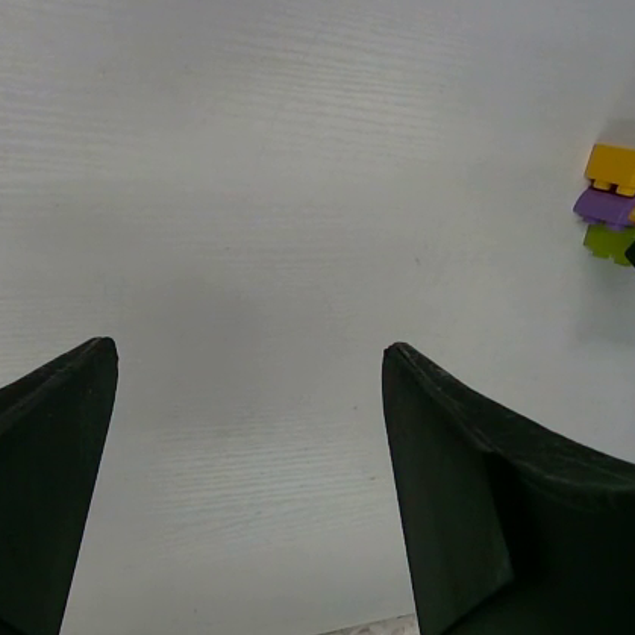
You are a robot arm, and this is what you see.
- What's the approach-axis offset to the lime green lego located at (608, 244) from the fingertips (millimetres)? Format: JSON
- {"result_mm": 155}
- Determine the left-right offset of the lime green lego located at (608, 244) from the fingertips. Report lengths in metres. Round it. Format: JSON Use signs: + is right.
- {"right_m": 0.20}
